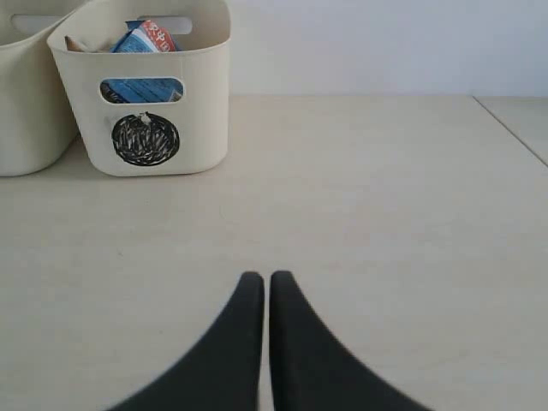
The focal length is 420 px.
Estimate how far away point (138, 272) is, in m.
0.356
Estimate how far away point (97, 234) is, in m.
0.396
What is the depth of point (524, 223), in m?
0.417
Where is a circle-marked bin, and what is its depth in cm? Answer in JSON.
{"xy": [189, 128], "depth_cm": 43.7}
